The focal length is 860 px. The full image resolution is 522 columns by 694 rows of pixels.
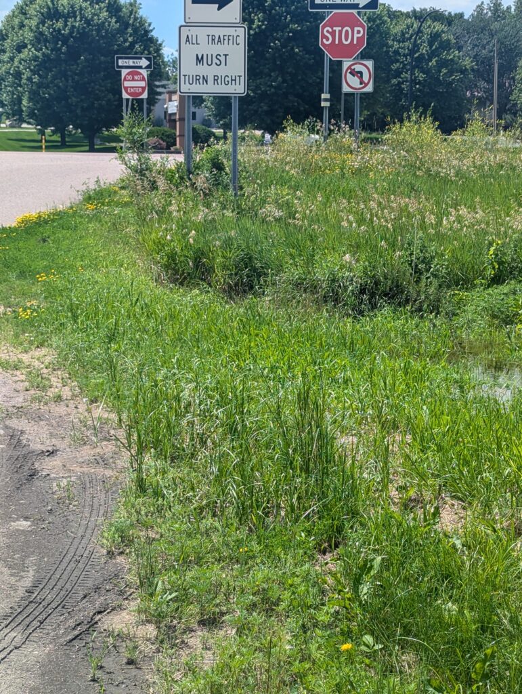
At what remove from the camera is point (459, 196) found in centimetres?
1291

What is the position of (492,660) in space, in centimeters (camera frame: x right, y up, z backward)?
(78, -106, -293)

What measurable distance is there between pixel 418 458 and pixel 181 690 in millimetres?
1992

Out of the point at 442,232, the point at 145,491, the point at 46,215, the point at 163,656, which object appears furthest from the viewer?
the point at 46,215

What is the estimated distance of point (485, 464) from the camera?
14.1 ft

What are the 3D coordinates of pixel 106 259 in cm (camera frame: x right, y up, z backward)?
(-186, 105, -1039)

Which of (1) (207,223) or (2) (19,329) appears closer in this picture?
(2) (19,329)

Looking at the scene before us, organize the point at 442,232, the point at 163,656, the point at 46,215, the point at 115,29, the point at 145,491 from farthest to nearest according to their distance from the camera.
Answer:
the point at 115,29, the point at 46,215, the point at 442,232, the point at 145,491, the point at 163,656

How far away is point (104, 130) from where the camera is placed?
6738 centimetres

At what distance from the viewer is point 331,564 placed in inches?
150

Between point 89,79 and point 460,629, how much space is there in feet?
196

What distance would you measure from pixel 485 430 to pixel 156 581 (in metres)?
2.02

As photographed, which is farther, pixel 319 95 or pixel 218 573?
pixel 319 95

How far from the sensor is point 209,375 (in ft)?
18.3

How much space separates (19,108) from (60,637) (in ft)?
214

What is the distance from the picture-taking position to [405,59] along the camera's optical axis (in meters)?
70.2

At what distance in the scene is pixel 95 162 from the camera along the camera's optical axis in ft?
120

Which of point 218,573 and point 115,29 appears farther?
point 115,29

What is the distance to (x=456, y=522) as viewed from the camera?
402 centimetres

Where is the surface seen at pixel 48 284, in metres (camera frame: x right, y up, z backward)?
(-2.28, 0.67, -9.28)

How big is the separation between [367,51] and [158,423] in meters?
56.7

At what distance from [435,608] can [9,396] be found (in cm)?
402

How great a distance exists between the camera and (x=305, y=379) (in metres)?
5.31
